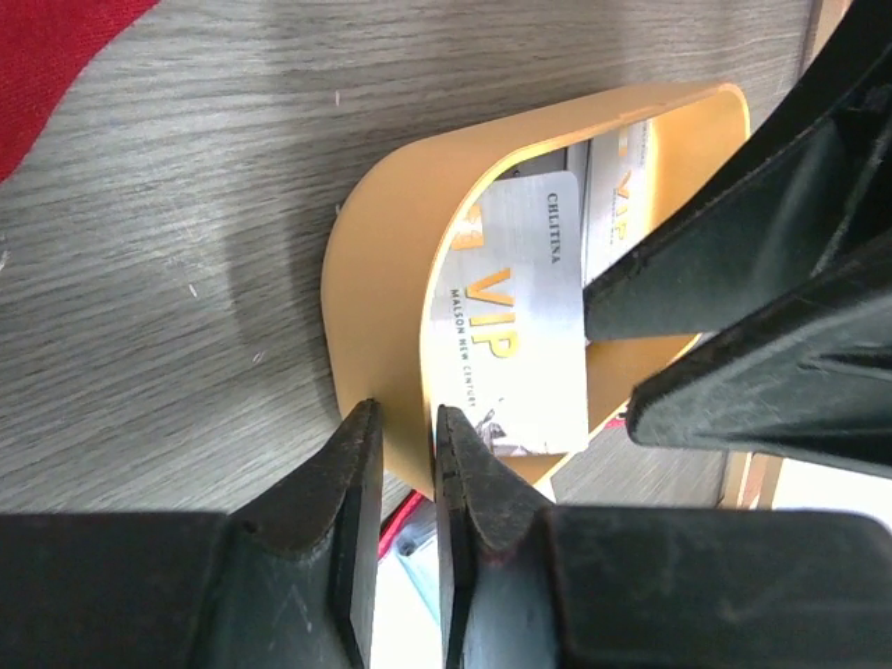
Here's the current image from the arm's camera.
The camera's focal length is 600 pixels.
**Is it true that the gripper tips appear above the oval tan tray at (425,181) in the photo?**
no

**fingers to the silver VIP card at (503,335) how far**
1.3 inches

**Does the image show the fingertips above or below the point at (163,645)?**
above

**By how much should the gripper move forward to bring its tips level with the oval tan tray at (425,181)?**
1.2 inches

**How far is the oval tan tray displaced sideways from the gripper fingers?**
right by 0.2 inches

